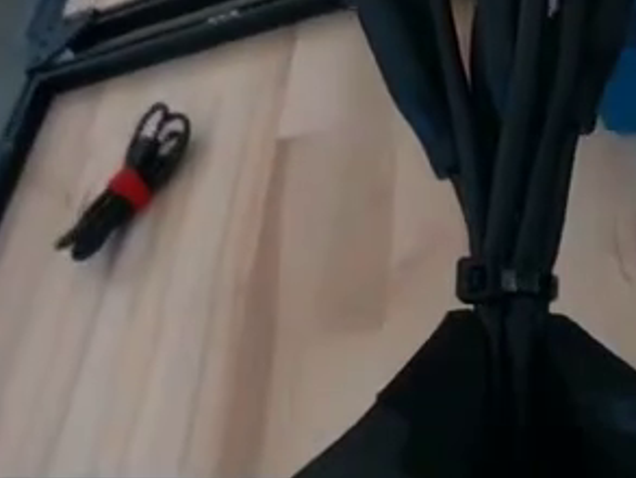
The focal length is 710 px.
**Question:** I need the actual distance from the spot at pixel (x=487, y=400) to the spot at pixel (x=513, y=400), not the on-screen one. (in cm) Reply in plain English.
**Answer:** The distance of the spot at pixel (x=487, y=400) from the spot at pixel (x=513, y=400) is about 0.4 centimeters.

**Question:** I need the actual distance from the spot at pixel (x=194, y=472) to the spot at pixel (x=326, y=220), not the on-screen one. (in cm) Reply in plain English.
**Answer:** The distance of the spot at pixel (x=194, y=472) from the spot at pixel (x=326, y=220) is about 15.8 centimeters.

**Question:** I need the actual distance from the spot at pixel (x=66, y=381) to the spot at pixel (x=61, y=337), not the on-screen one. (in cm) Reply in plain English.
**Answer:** The distance of the spot at pixel (x=66, y=381) from the spot at pixel (x=61, y=337) is about 3.5 centimeters.

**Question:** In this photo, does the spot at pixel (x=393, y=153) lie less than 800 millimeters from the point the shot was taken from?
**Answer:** Yes.

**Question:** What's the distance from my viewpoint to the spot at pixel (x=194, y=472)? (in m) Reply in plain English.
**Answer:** From the lens, the spot at pixel (x=194, y=472) is about 0.388 meters away.

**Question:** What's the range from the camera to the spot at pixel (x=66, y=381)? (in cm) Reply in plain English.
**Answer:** The estimated depth of the spot at pixel (x=66, y=381) from the camera is 47.1 centimeters.

